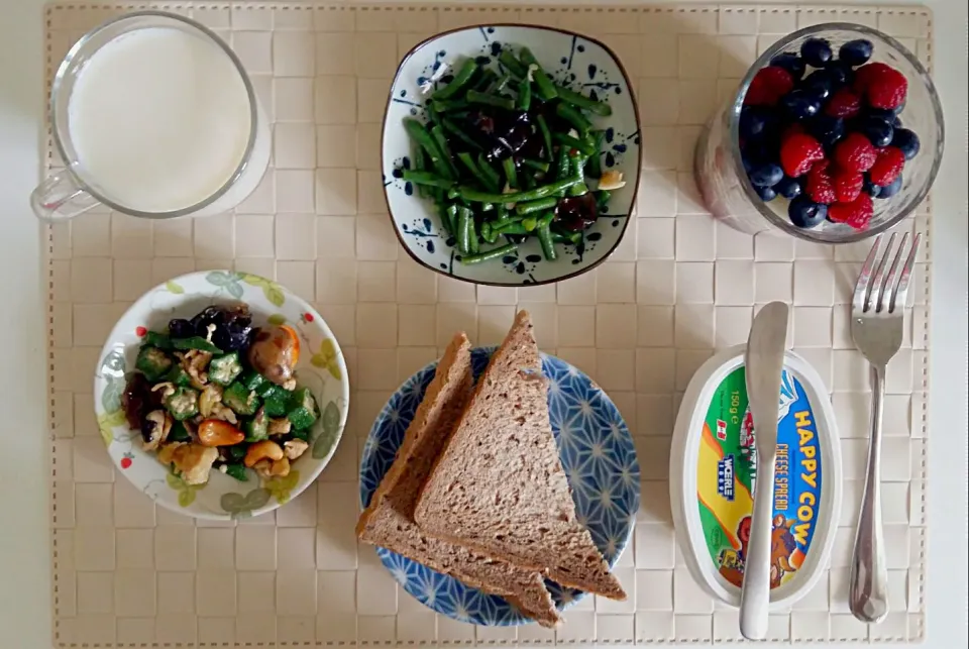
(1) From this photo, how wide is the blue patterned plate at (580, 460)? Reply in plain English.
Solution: My estimate is 5.4in.
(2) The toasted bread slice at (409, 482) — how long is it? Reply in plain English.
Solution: Somewhere around 5.3in.
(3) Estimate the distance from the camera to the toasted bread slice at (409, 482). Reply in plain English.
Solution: Depth: 21.4in.
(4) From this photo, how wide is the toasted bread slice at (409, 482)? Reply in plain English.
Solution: roughly 3.5in
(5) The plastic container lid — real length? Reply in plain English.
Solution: It's 5.1in long.
